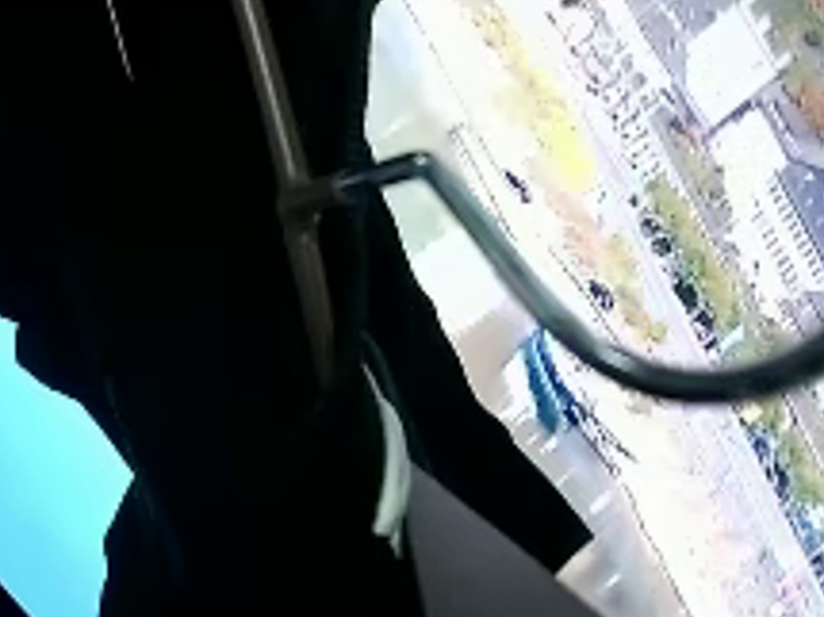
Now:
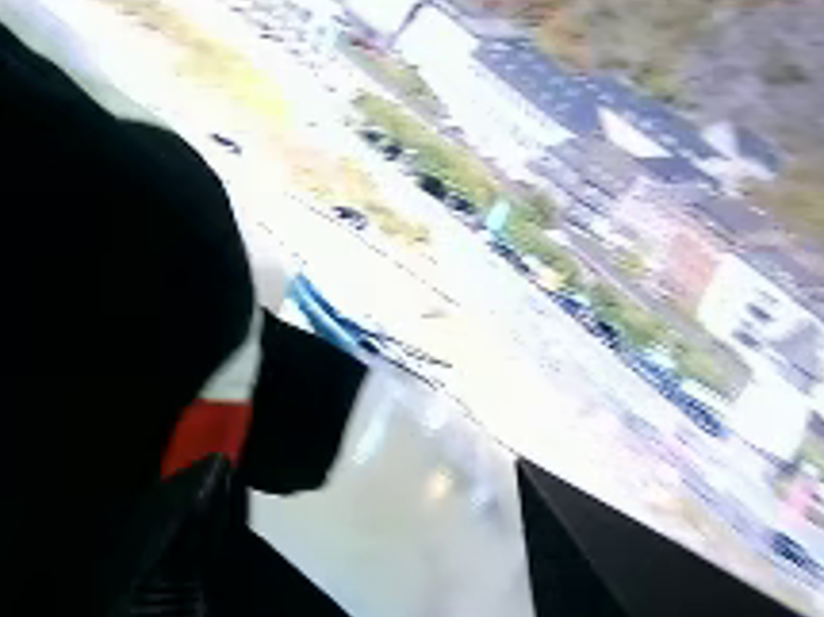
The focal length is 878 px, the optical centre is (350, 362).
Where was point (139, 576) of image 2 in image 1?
on the gripper
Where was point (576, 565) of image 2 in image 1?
on the gripper
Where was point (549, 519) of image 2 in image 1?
on the gripper
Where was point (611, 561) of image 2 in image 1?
on the gripper
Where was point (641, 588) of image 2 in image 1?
on the gripper
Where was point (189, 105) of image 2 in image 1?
[462, 140]
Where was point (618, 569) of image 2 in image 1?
on the gripper
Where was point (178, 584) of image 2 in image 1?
on the gripper
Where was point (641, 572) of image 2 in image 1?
on the gripper
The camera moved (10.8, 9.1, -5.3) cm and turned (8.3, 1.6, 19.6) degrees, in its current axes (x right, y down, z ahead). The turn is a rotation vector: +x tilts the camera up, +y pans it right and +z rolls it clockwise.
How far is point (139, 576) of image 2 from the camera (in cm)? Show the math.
Match in image 1: it moves with the camera, so can't triangulate
Estimated depth ≈ 11.9 cm
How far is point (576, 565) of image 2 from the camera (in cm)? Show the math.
Match in image 1: it moves with the camera, so can't triangulate
Estimated depth ≈ 12.9 cm
